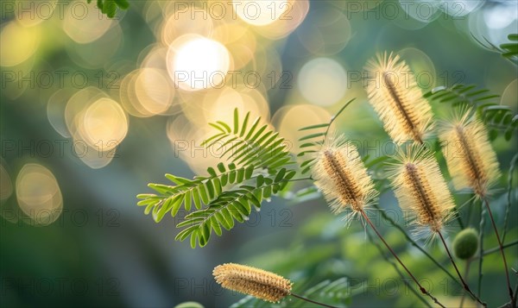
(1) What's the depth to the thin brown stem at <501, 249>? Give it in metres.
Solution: 0.530 m from the camera.
